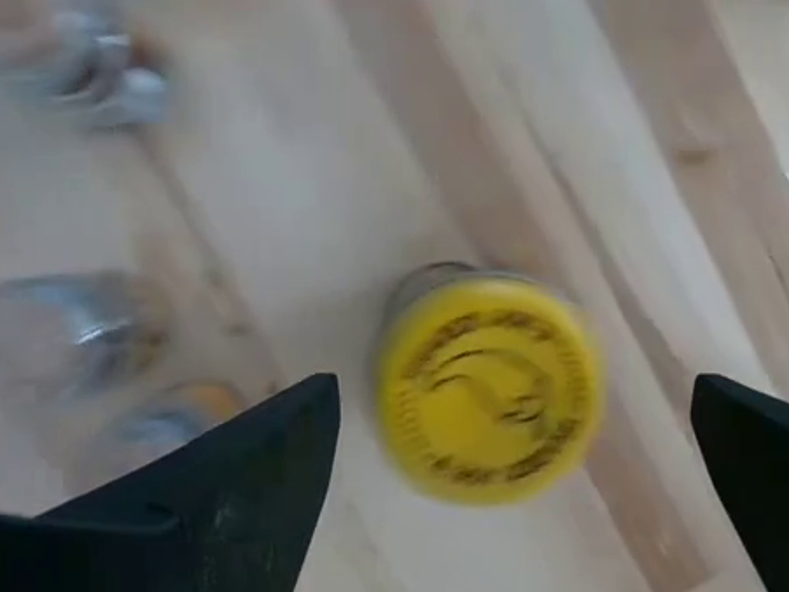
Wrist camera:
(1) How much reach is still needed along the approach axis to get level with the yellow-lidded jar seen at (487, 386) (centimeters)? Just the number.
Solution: 0.6
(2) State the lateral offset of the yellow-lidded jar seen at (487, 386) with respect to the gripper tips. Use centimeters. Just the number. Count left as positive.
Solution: 0.6
